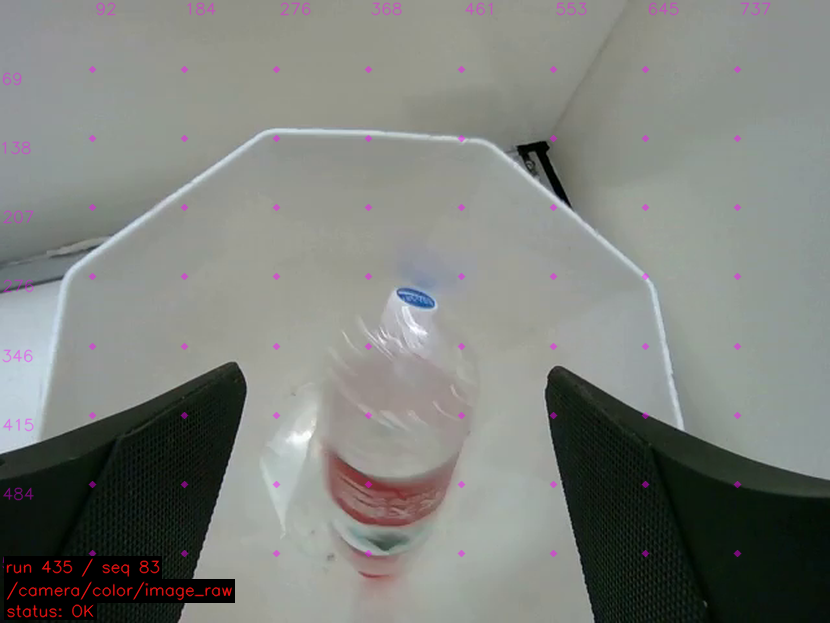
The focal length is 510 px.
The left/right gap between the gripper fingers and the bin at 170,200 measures 7.9cm to the left.
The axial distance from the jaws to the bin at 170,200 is 6.1cm.
